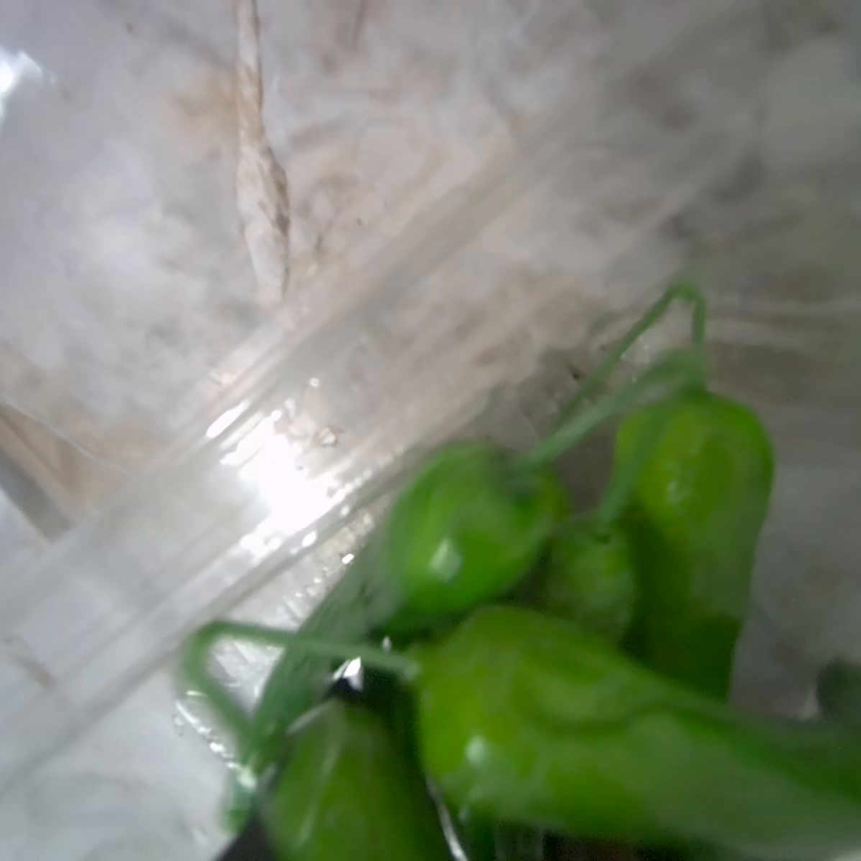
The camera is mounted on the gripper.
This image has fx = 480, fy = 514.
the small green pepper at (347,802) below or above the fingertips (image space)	Below.
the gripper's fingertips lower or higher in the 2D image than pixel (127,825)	Higher.
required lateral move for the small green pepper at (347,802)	Left.
